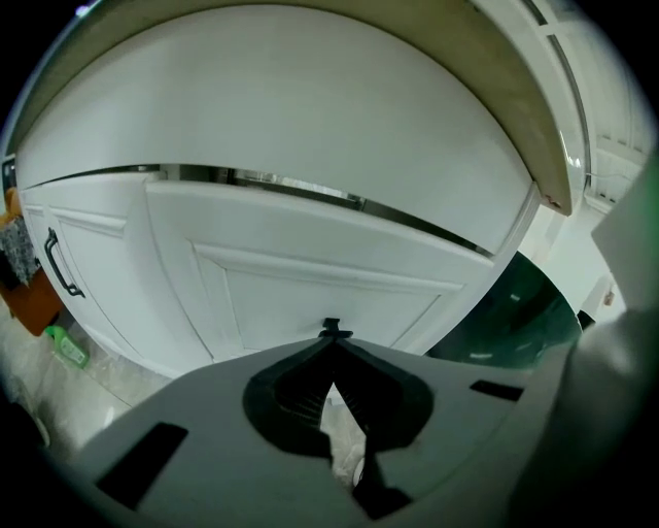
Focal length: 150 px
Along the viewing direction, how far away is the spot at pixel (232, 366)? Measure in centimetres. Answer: About 5.9 centimetres.
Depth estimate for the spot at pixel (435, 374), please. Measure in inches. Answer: It's 2.1 inches away.
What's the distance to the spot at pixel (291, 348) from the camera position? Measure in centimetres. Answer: Approximately 8.4 centimetres.
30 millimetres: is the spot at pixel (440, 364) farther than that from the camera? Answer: yep
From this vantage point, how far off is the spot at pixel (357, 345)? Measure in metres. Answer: About 0.090 metres.
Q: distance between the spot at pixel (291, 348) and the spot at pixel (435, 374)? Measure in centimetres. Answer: Estimated: 7.7 centimetres.
